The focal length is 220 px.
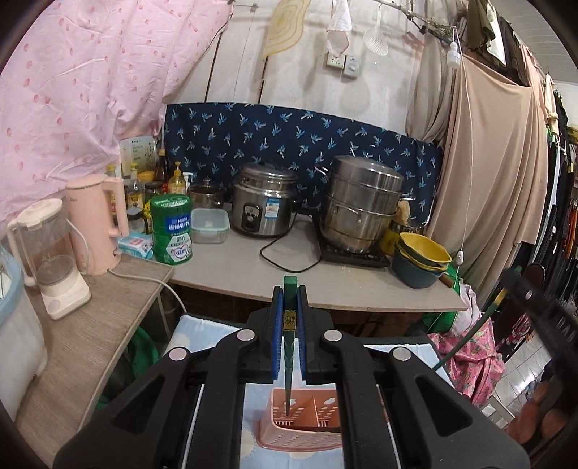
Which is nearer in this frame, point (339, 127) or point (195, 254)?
point (195, 254)

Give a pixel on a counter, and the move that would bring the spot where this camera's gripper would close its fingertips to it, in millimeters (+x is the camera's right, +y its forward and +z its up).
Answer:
(253,267), offset (-110, 541, -68)

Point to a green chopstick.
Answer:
(289,346)

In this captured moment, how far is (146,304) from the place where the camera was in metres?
0.401

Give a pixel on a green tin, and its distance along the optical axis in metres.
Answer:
[172, 227], 0.539 metres

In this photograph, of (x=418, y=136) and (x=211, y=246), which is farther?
(x=418, y=136)

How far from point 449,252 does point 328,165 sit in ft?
2.808

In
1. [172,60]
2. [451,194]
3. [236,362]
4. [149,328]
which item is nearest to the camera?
[236,362]

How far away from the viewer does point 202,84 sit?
90.1 cm

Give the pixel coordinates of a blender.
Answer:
(47, 253)

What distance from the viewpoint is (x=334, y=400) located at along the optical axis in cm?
25.2

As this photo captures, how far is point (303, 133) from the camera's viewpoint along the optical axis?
93.2 cm

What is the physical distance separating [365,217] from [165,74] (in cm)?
101.1

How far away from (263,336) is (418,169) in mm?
1135

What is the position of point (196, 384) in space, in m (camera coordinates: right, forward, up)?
(-0.033, 0.061, -0.054)

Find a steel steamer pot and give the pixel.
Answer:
(361,209)

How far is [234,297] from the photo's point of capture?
0.657 metres

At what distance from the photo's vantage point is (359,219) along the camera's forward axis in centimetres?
71.5

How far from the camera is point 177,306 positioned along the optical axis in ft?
2.489

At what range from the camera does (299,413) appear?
0.260m

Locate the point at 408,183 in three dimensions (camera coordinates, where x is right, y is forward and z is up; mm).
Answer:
(598, 981, 254)

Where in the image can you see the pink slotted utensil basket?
(303, 429)

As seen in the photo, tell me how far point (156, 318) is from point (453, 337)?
1.190 metres
